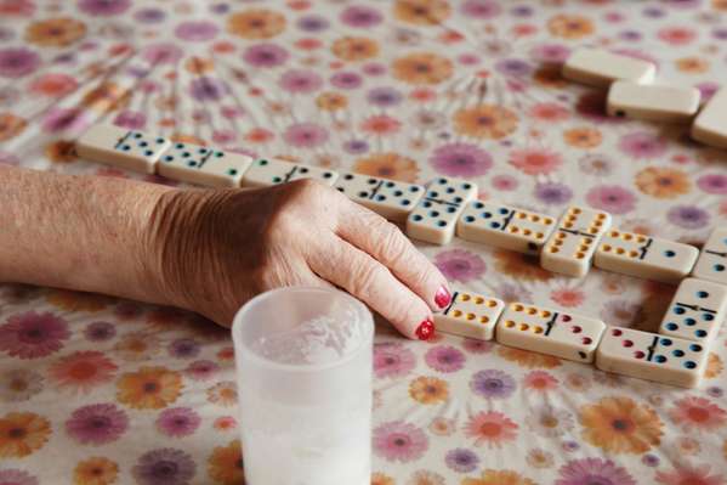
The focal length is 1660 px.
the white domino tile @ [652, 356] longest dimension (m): 0.05
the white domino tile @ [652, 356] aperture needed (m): 0.02
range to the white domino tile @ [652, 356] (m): 0.73
